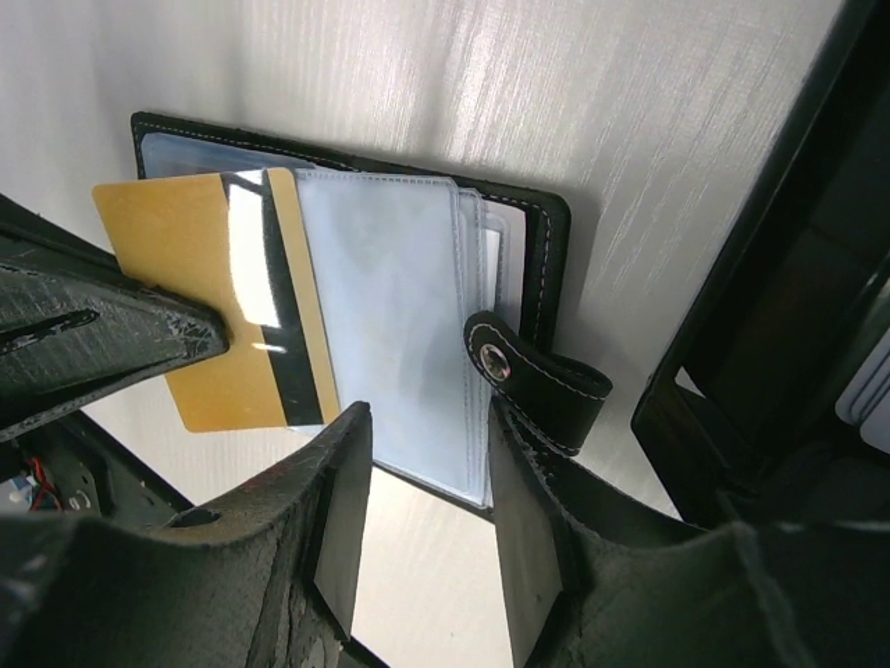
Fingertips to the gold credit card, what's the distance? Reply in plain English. Close to 78 millimetres.
